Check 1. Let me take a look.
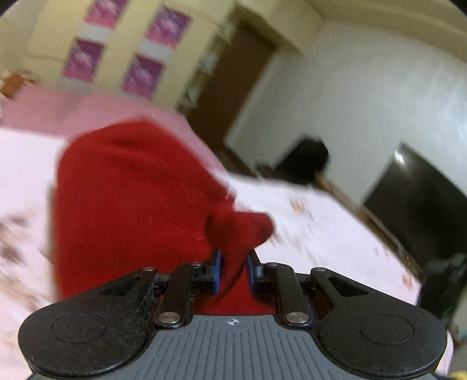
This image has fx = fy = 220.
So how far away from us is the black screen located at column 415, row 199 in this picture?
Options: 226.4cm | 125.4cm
125.4cm

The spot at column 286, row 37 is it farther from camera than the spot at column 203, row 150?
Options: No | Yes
Yes

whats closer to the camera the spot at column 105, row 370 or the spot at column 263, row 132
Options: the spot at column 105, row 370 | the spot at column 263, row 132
the spot at column 105, row 370

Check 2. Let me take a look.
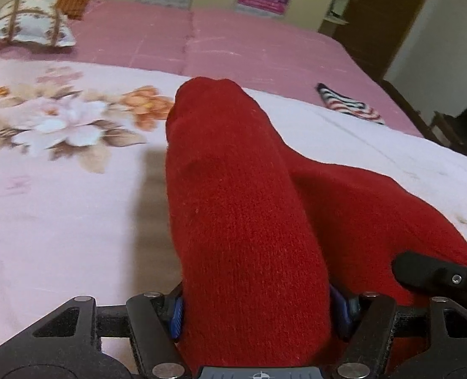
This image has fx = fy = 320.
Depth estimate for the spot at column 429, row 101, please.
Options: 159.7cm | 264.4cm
264.4cm

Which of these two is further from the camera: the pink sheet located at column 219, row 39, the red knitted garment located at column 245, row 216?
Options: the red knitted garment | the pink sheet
the pink sheet

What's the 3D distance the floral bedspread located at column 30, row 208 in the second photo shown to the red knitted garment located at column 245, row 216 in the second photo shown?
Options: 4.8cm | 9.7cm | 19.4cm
19.4cm

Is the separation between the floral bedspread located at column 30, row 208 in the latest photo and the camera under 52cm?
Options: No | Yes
Yes

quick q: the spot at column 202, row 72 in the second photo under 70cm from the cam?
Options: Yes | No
No

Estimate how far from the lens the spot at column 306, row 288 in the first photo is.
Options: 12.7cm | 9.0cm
9.0cm

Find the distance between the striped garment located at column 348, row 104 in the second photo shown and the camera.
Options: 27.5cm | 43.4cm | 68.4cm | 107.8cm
107.8cm

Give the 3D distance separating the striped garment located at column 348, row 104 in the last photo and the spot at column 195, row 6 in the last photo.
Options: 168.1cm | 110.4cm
168.1cm

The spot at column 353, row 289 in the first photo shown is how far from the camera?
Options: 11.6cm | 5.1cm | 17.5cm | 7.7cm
7.7cm

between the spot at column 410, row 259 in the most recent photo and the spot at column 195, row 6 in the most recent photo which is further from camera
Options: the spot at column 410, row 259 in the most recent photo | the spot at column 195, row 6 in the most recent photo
the spot at column 195, row 6 in the most recent photo

